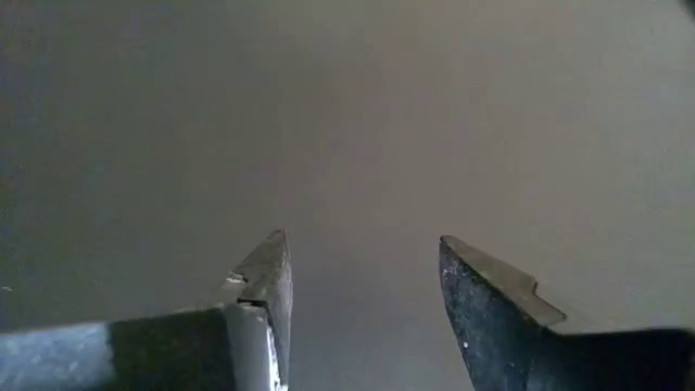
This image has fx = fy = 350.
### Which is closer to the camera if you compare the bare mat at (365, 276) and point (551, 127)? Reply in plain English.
Comparing how far the bare mat at (365, 276) and point (551, 127) are from the camera, the nearer is the bare mat at (365, 276).

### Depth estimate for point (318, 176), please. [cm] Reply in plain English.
The range from the camera to point (318, 176) is 21.2 cm.

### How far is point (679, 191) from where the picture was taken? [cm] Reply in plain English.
Along the camera's viewing axis, point (679, 191) is 21.7 cm out.

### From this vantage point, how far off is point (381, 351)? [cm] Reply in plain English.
The picture puts point (381, 351) at a depth of 18.7 cm.

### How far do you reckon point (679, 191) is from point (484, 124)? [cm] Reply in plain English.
Measured in 3D, the distance from point (679, 191) to point (484, 124) is 12.6 cm.

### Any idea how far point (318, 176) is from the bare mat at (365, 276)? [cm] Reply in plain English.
The actual distance between point (318, 176) and the bare mat at (365, 276) is close to 6.4 cm.

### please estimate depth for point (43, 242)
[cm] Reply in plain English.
The camera is separated from point (43, 242) by 19.6 cm.

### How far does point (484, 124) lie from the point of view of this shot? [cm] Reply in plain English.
The range from the camera to point (484, 124) is 22.5 cm.

